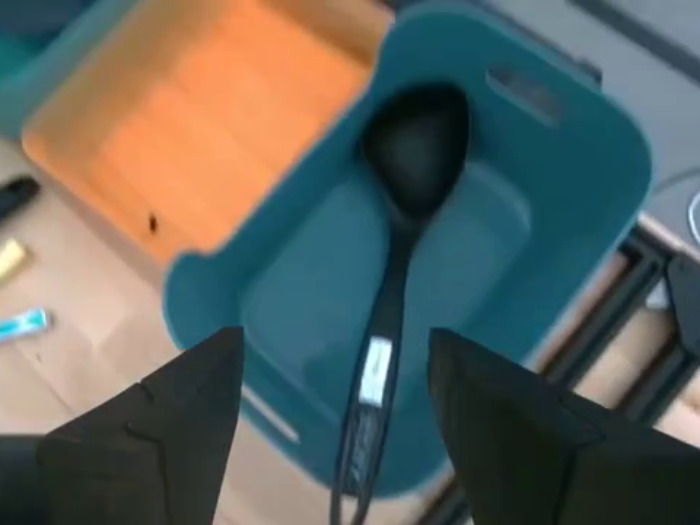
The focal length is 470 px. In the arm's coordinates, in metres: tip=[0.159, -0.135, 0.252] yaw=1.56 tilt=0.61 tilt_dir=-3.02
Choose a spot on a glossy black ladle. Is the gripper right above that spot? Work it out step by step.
Glossy black ladle: pixel (397, 250)
Spot straight below the gripper: (342, 372)
Gap right in the picture ≈ 0.042 m
Gap up in the picture ≈ 0.087 m
Picture right, in the arm's axes = (cos(yaw), sin(yaw)) = (cos(1.56), sin(1.56)) = (0.011, 1.000)
Picture up, in the arm's axes = (-sin(yaw), cos(yaw)) = (-1.000, 0.011)
Move = gap right × picture right + gap up × picture up = 0.042 × (0.011, 1.000) + 0.087 × (-1.000, 0.011) = (-0.087, 0.043) m
Goal = tip + move = (0.159, -0.135) + (-0.087, 0.043) = (0.072, -0.092) m
Length of the move = √((-0.087)² + 0.043²) = 0.097 m
Lined up (within 0.02 m)? 0.097 ≥ 0.02, so no
